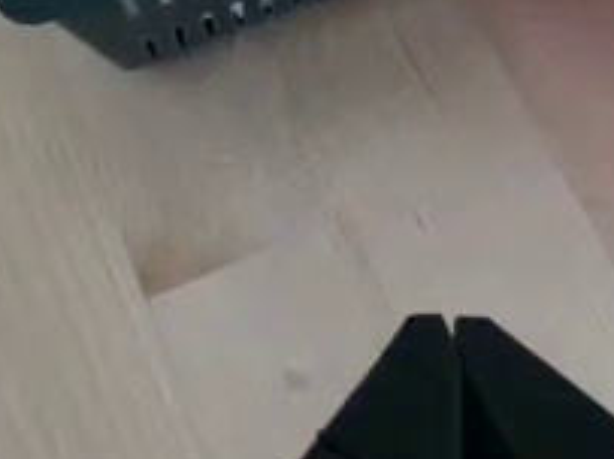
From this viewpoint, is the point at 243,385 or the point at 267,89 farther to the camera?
the point at 267,89

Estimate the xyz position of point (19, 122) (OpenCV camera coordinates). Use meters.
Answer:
(-0.066, -0.025, 0.231)

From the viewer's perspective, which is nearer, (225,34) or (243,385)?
(243,385)

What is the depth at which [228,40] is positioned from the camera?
23.2 centimetres

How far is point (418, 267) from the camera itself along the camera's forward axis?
21.0cm

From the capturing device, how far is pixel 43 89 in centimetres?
23.3

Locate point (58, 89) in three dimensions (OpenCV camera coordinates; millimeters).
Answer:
(-58, -33, 233)

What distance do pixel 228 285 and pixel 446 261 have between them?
0.05 metres

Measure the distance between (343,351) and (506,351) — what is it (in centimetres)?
11.2

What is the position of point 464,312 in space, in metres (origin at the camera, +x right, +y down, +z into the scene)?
(0.033, 0.017, 0.206)

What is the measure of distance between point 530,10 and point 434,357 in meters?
0.15

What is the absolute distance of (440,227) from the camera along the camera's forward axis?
0.698 ft

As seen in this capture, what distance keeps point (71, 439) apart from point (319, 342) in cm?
5.4

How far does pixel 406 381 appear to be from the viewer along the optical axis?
8.7cm

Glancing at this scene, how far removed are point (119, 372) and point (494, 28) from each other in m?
0.12

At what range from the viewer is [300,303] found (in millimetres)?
210

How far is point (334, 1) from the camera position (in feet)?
0.77

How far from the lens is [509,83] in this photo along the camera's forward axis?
0.22 meters

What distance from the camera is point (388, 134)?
0.22 metres

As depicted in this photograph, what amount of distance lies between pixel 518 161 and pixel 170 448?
9.6 cm
